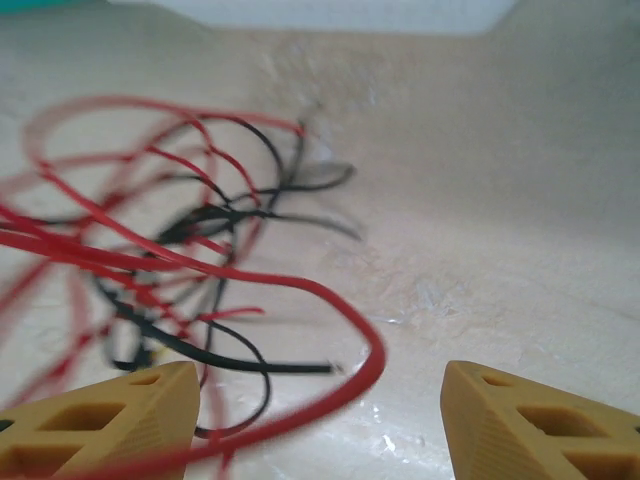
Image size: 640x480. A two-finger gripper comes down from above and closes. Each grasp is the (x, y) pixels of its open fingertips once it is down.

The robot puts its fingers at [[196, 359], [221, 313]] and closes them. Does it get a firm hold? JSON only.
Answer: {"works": true}

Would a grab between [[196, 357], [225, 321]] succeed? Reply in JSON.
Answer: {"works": true}

